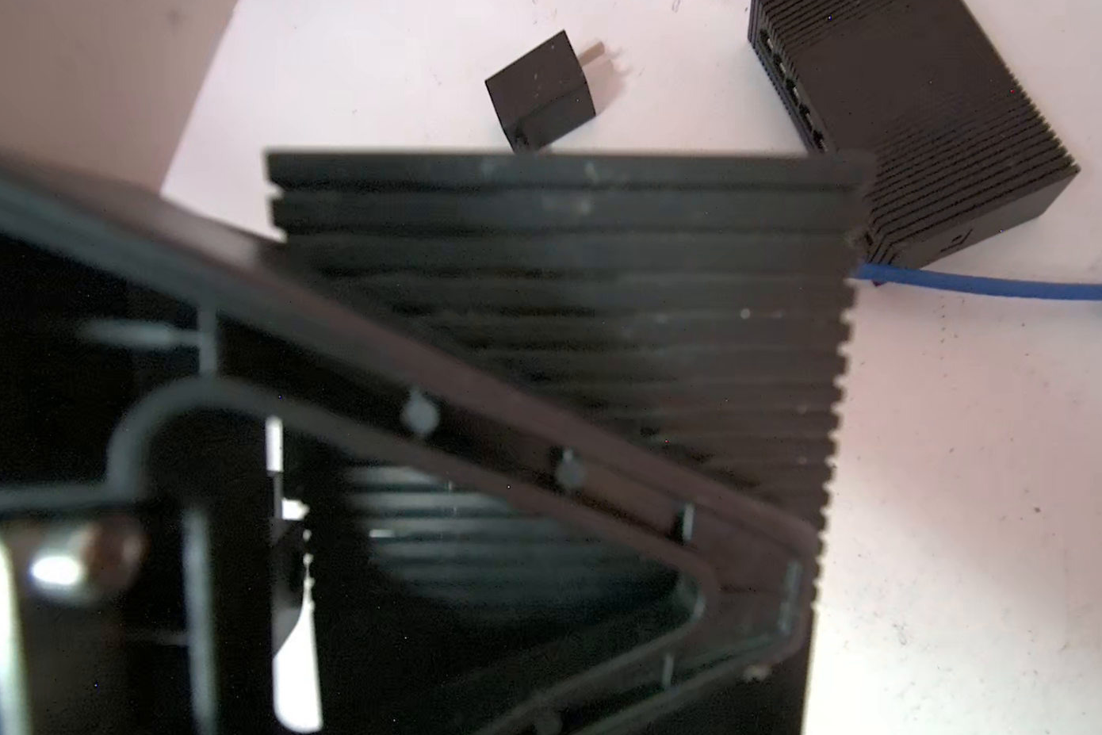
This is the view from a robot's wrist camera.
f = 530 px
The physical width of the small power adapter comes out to 4.8 centimetres.
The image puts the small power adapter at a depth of 27.2 centimetres.
